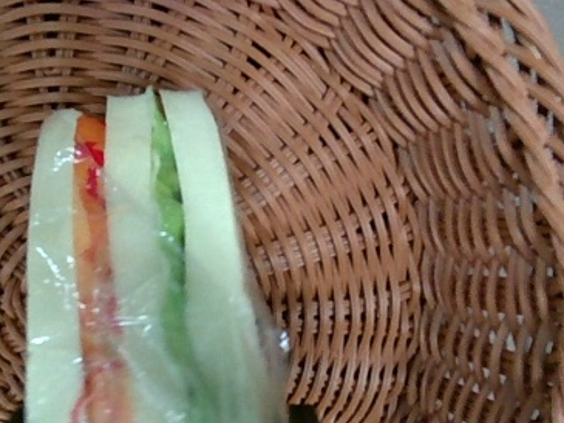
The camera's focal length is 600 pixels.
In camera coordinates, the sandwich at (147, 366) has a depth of 12.1 centimetres.
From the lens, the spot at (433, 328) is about 19.3 centimetres away.
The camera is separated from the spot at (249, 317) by 13.2 centimetres.
